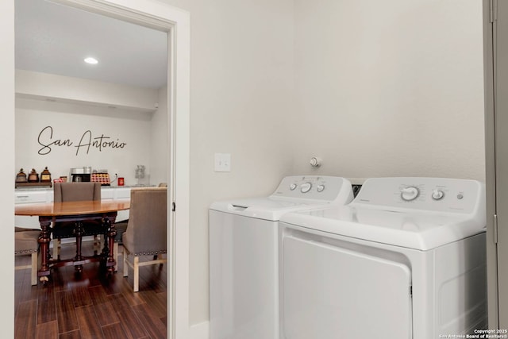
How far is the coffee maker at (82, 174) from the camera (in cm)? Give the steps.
Edge pixels: (69, 174), (91, 174)
True size ≈ 33.9 cm
Size in the image = 91 - 69 = 22 px
Focal length ≈ 300 px
Distance from the camera = focal length * true size / size in the image = 300 * 33.9 / 22 = 462.3 cm
